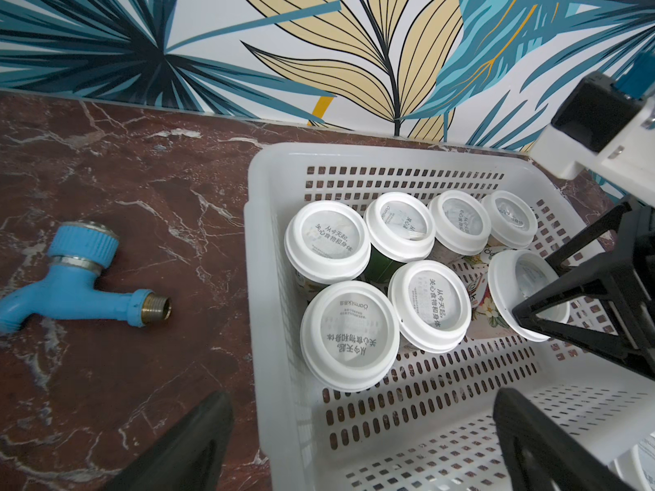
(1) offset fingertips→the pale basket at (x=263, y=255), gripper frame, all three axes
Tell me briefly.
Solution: 63 millimeters to the left, 1 millimeter up and 93 millimeters forward.
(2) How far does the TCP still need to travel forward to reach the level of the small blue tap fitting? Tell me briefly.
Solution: Something like 109 millimeters.
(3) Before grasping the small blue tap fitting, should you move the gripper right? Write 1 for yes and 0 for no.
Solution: 0
